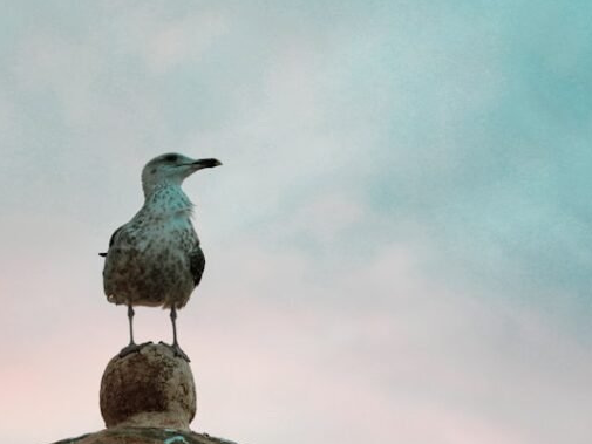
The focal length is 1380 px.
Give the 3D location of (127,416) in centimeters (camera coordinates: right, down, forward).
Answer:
(-106, 122, 858)

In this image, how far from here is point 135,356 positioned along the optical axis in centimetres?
875

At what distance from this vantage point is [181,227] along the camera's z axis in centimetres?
1032

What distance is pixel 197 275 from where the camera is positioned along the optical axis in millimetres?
10318

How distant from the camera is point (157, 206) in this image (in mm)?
10419

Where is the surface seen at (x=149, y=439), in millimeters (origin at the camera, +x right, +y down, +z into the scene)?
(-746, 1115, 6977)

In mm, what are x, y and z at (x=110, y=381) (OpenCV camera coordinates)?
(-1181, 1019, 8723)

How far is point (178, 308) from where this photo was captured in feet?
33.5

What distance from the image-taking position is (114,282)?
10.2 metres

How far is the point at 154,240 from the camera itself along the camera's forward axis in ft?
33.2

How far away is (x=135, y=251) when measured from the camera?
33.3 ft

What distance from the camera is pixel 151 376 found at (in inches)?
339
